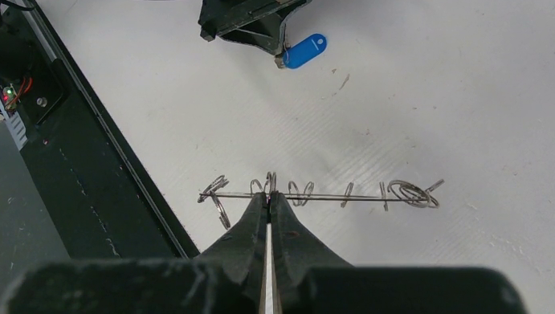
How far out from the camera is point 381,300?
0.031 meters

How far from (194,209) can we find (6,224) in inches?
12.13

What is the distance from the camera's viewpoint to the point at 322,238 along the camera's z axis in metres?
0.333

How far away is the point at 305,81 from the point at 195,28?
0.514 ft

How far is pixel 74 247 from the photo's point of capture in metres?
0.431

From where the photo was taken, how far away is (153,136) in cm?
41.2

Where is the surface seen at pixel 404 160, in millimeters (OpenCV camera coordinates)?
(116, 3, 318)

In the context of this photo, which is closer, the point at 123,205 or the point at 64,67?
the point at 123,205

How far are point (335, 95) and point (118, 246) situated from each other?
0.306 meters

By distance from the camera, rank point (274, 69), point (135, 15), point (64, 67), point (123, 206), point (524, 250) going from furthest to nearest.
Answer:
point (64, 67) > point (135, 15) > point (123, 206) > point (274, 69) > point (524, 250)

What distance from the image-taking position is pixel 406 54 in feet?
1.076

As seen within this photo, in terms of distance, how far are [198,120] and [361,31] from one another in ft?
0.648

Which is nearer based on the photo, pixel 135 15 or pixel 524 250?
pixel 524 250

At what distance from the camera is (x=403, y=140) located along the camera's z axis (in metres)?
0.320

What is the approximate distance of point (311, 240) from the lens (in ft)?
0.304

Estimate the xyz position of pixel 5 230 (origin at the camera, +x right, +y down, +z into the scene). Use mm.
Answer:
(-384, 103, 478)

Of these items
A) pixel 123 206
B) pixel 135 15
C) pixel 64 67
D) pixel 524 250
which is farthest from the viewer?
pixel 64 67

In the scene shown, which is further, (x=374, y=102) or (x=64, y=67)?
(x=64, y=67)

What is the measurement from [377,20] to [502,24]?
10.8cm

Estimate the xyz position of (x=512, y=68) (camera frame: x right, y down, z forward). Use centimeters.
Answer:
(20.2, -7.6, 29.8)

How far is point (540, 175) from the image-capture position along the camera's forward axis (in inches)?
11.12

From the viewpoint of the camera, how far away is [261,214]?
0.376 feet

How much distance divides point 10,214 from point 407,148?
20.75 inches
